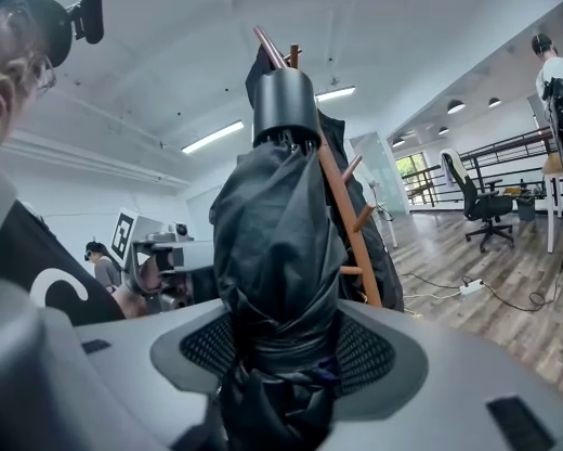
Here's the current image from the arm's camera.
[request] For the log: distance between point x=340, y=90 and the black cylindrical cap seen at x=284, y=104?
[reply] approx. 140 in
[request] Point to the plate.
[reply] plate not found
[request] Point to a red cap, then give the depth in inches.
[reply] can't see any red cap
[request] Give the pixel coordinates of a folded black umbrella.
[reply] x=275, y=254
[request] Is a wooden coat rack visible? Write 1 for yes and 0 for no.
[reply] 1
